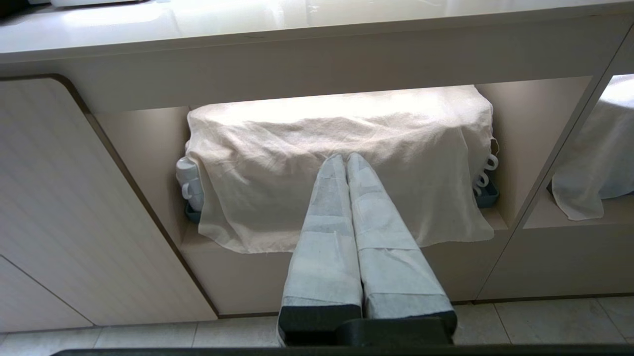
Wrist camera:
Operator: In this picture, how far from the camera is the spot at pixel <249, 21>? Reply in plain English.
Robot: The spot at pixel <249, 21> sits about 46.9cm away.
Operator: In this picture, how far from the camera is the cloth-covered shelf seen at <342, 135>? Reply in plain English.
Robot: The cloth-covered shelf seen at <342, 135> sits about 76.9cm away.
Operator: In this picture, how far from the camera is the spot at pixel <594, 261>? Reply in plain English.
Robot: The spot at pixel <594, 261> sits about 88.5cm away.
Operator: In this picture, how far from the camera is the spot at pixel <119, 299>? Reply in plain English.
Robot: The spot at pixel <119, 299> sits about 92.6cm away.
